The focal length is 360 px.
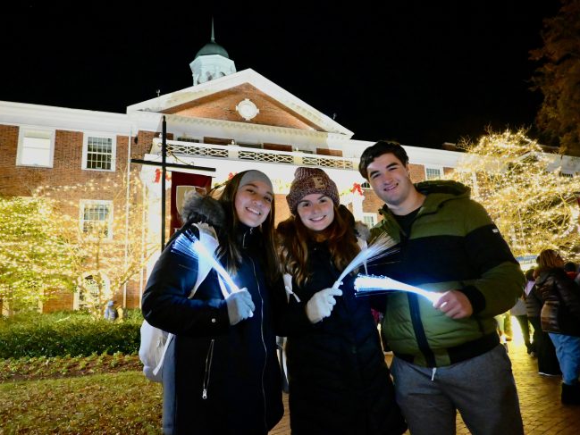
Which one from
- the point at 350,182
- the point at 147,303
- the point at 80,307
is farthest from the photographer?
the point at 350,182

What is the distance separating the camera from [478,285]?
6.88 feet

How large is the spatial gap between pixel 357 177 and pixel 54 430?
59.2ft

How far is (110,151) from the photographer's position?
761 inches

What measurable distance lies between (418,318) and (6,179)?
21.1 m

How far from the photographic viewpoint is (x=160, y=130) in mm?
19753

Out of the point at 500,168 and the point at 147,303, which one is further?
the point at 500,168

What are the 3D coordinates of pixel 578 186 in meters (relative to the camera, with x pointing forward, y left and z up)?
(18.78, -14.96, 1.63)

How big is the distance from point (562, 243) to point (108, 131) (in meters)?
24.4

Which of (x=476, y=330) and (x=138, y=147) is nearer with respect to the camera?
(x=476, y=330)

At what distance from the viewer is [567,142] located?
17193 millimetres

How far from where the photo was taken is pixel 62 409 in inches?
213

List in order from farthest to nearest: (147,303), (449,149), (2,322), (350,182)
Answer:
1. (449,149)
2. (350,182)
3. (2,322)
4. (147,303)

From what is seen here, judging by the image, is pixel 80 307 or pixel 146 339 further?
pixel 80 307

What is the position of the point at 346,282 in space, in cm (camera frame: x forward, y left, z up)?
(251, -39, -46)

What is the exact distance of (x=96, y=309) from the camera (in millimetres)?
14103

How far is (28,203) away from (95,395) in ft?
40.6

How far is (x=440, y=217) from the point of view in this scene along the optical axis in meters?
2.40

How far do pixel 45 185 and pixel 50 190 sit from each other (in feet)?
1.20

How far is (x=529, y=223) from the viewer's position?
1804cm

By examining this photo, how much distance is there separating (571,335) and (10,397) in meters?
9.47

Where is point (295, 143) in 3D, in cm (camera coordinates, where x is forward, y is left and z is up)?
(2321, -35, 484)

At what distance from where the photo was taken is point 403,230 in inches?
99.3
